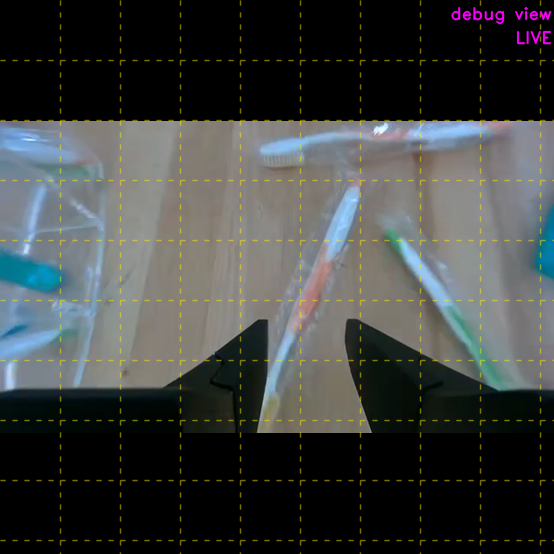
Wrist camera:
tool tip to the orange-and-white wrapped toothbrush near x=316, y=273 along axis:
7.9cm
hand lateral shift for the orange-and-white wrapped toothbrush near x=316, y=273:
Right: 1.4cm
